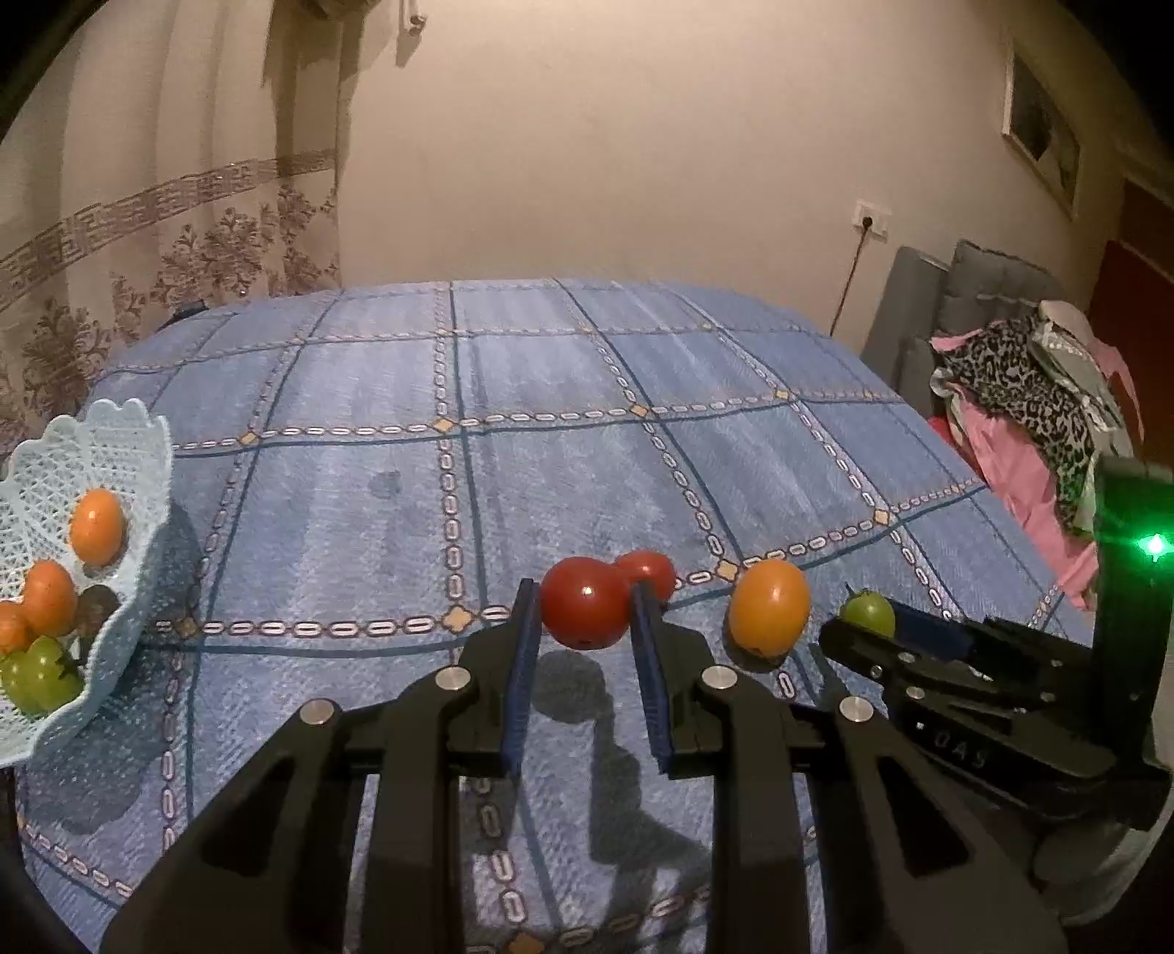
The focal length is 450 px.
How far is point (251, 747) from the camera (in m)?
0.108
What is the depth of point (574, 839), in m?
0.113
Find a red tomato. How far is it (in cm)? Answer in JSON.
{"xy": [585, 594], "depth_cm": 12.0}
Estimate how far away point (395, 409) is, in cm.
26.3
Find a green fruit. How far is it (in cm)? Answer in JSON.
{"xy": [866, 610], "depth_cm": 16.5}
